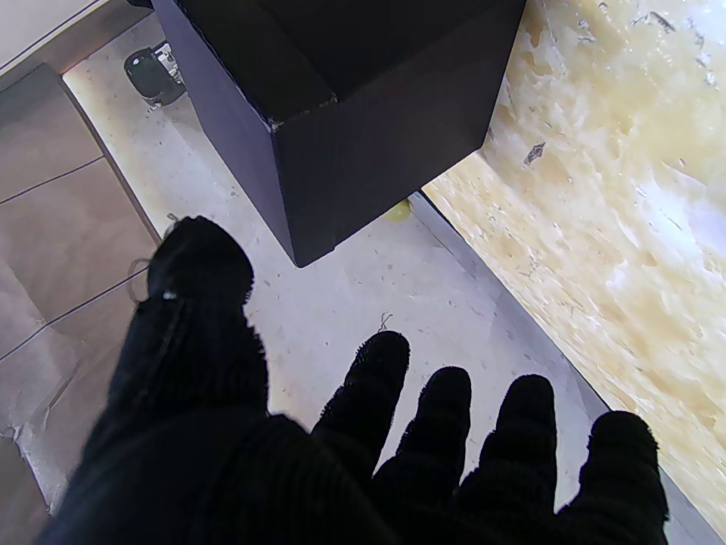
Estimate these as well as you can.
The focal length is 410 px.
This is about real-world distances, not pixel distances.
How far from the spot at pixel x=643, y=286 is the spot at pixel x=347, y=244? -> 0.372 m
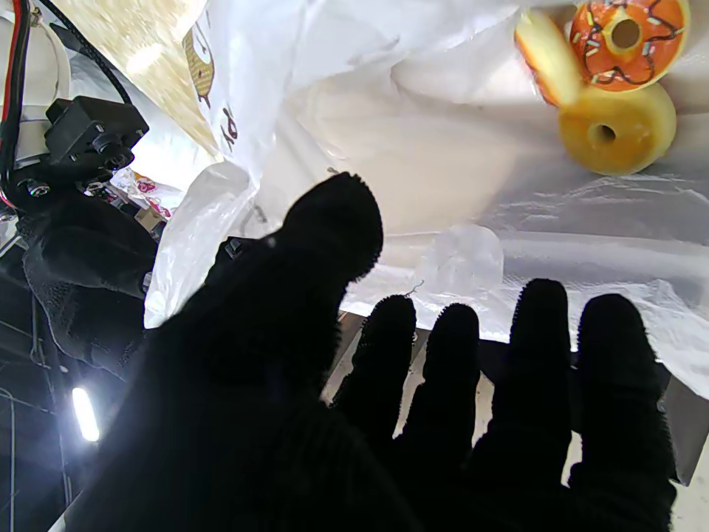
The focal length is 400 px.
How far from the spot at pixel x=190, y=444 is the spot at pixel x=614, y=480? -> 0.088 m
